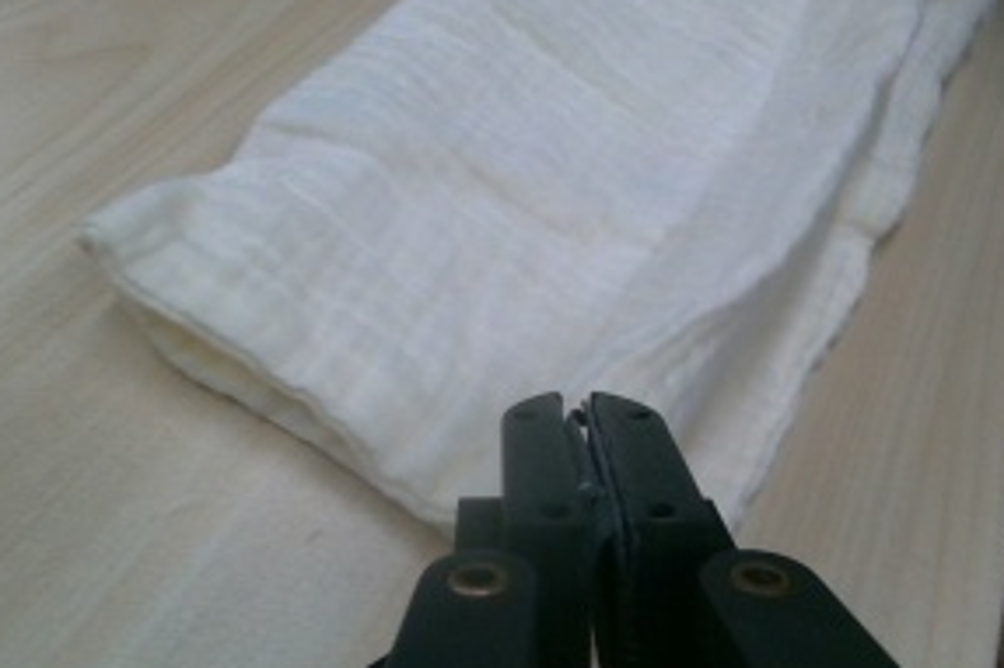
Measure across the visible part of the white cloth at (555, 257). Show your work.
True size ≈ 18.8 cm
Endpoints: (96, 257), (865, 257)
Size in the image = 865 − 96 = 769 px
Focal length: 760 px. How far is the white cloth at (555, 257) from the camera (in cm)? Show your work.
Depth = focal length × true size / size in the image = 760 × 18.8 / 769 = 18.6 cm
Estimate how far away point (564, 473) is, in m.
0.089
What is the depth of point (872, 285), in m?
0.202
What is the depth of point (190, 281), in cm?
15.0
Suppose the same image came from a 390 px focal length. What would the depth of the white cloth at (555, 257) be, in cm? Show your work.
Depth = focal length × true size / size in the image = 390 × 18.8 / 769 = 9.5 cm
